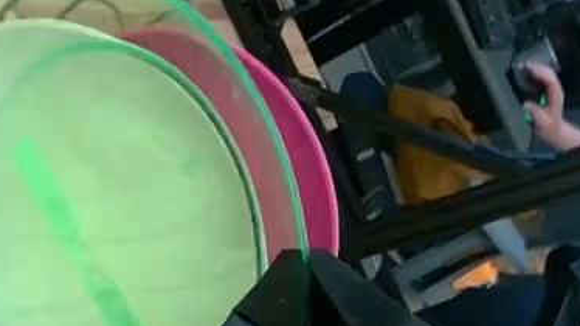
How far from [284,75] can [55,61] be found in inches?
20.65

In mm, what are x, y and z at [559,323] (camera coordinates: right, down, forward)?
(357, 215, 694)

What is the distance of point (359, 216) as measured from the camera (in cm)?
68.1

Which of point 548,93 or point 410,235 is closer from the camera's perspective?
point 410,235

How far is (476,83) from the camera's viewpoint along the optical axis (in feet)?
2.89

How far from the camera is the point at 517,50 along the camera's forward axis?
41.80 inches

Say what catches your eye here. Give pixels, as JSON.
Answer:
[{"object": "green plate", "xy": [78, 235]}]

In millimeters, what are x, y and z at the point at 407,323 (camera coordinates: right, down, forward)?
(16, 22, 70)

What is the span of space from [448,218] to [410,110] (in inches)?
32.51

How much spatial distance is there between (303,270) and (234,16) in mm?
588

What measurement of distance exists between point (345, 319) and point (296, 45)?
0.73 meters

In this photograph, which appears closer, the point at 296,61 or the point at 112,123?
the point at 112,123

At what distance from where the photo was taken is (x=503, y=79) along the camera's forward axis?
0.92 metres

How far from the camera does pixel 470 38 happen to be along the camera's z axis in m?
0.87

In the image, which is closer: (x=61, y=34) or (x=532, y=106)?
(x=61, y=34)

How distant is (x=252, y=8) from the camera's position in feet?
2.09

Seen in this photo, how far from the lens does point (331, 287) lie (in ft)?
0.27

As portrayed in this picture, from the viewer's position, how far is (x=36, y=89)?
15.1cm
